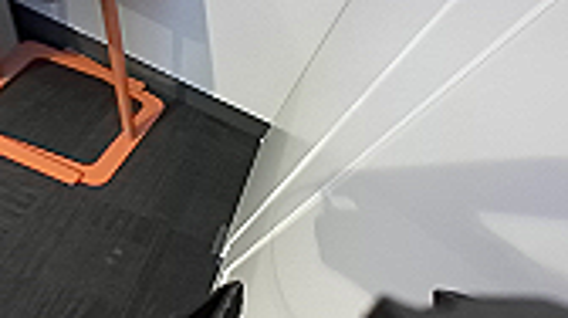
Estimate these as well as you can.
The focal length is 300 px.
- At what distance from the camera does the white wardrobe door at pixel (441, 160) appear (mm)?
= 255
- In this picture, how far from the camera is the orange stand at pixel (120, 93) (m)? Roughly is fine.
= 0.84
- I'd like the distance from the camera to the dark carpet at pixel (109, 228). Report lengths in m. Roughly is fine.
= 0.88
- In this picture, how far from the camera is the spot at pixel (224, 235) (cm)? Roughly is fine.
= 101
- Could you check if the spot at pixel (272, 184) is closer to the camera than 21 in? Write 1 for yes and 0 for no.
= 0
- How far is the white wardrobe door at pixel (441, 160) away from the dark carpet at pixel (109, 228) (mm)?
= 907
